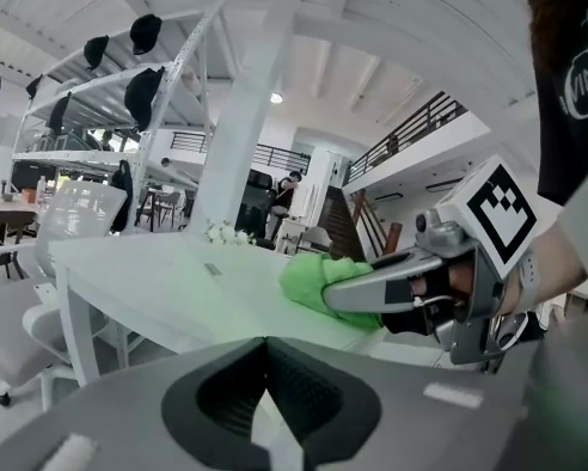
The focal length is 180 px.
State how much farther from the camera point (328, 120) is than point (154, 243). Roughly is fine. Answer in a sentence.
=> Subtracting the depth of point (154, 243) from that of point (328, 120) gives 502 cm.
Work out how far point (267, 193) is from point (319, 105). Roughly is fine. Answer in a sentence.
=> Going straight from point (267, 193) to point (319, 105) covers 521 cm.
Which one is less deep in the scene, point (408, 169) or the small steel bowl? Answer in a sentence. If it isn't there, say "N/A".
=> N/A
